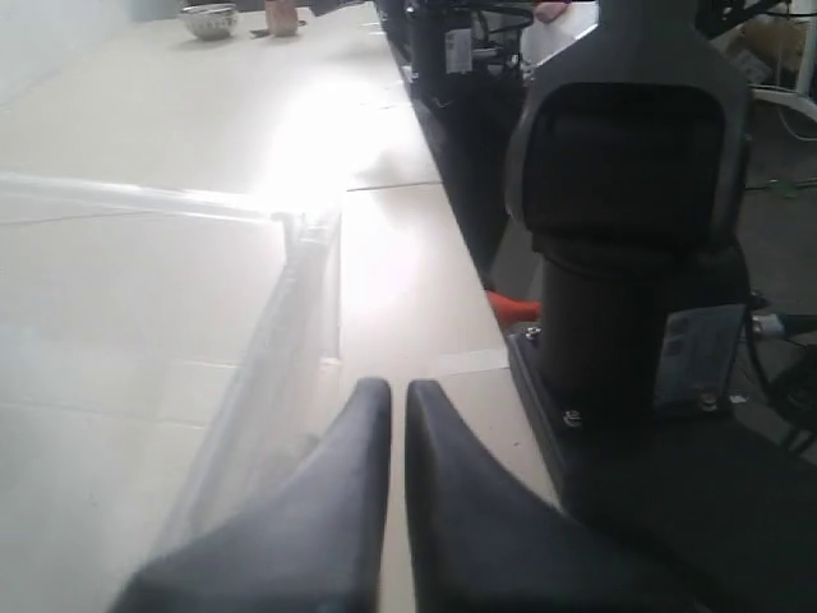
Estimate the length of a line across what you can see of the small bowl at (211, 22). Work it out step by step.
Actual span ≈ 10.1 cm
Edges: (184, 22), (236, 22)
Span in the image = 236 - 184 = 52 px
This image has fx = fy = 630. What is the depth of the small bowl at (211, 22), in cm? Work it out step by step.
Depth = focal length · actual span / span in the image = 630 · 10.1 / 52 = 122.4 cm
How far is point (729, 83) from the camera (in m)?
0.243
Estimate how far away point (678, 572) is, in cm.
25.8
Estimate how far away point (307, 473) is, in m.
0.081
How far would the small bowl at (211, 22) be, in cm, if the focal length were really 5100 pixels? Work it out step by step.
Depth = focal length · actual span / span in the image = 5100 · 10.1 / 52 = 990.6 cm
